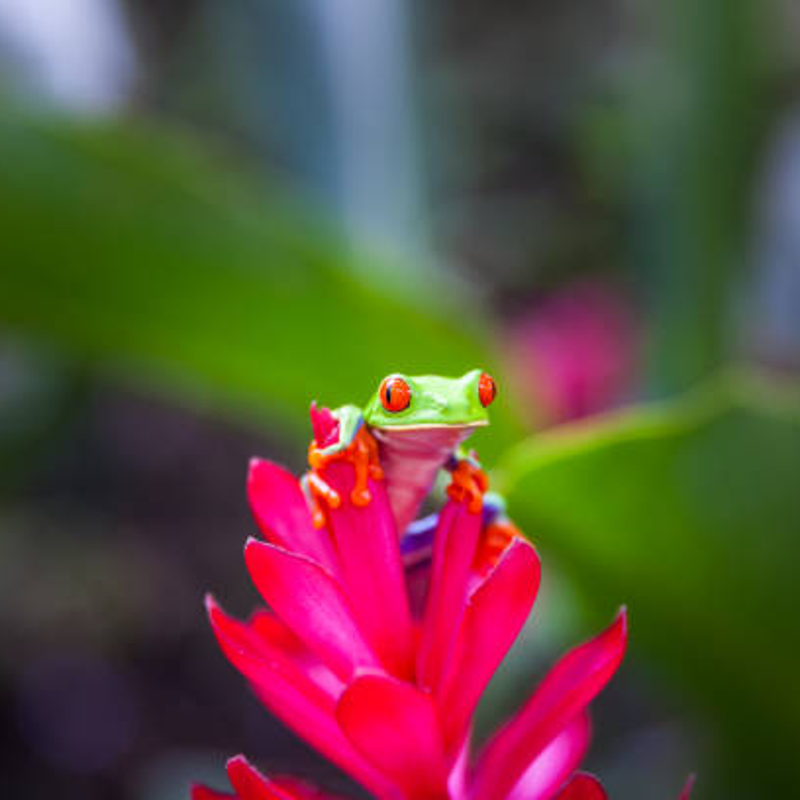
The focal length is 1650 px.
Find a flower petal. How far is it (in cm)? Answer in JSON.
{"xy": [373, 569], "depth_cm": 19.2}
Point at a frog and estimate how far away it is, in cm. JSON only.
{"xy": [408, 444], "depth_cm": 19.6}
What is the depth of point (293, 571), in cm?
18.4
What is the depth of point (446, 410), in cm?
19.2
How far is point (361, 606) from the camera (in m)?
0.193
